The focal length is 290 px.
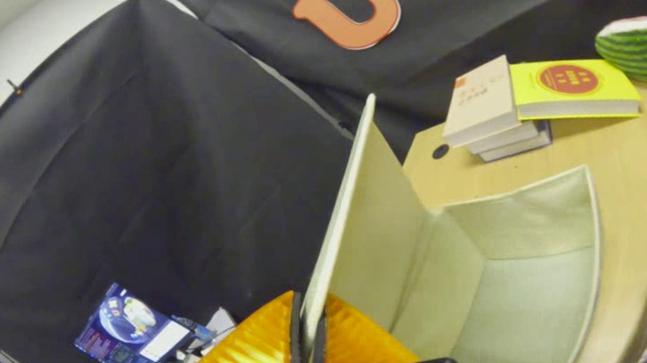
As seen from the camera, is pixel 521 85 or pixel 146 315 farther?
pixel 146 315

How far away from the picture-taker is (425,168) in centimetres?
79.5

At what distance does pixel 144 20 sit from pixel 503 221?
1.49 meters

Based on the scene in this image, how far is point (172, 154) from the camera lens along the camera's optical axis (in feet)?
3.31

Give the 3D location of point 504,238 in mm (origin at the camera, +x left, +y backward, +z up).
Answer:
(-249, -338, -89)

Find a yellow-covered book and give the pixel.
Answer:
[571, 88]

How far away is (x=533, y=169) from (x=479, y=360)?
0.40 metres

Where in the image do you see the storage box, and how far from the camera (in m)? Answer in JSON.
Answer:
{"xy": [509, 277], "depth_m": 0.350}

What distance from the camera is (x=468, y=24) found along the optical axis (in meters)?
0.60

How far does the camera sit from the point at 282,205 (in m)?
1.16

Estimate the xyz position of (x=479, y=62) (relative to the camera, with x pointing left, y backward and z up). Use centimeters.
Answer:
(-45.0, -68.5, 38.6)

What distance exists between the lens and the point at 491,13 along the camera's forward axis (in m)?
0.53

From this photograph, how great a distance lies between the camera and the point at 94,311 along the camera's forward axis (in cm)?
72.0

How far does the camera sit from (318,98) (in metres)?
1.19

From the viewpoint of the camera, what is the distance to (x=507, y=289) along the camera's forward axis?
0.34 m

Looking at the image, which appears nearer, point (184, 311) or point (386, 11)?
point (386, 11)

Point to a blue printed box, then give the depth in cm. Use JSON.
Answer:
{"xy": [130, 334], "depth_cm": 76.0}

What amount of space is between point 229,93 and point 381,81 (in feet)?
1.95

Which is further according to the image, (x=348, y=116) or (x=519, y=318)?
(x=348, y=116)

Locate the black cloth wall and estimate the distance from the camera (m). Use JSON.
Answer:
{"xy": [152, 152], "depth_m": 0.980}

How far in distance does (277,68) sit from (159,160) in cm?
64.0
